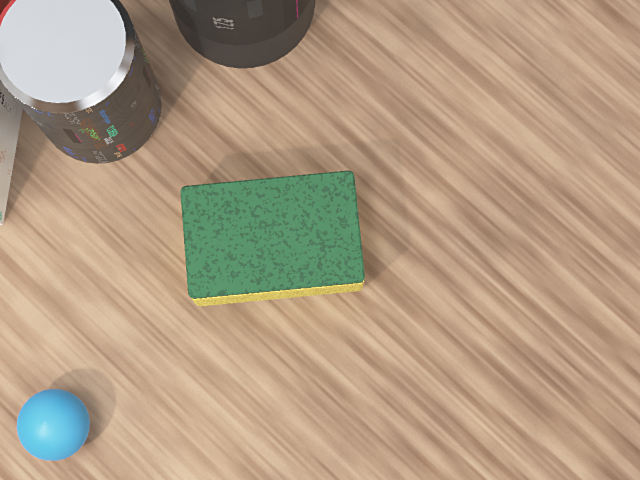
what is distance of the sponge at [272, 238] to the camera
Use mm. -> 649 mm
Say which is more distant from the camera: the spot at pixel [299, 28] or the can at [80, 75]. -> the spot at pixel [299, 28]
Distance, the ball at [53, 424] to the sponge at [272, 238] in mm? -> 156 mm
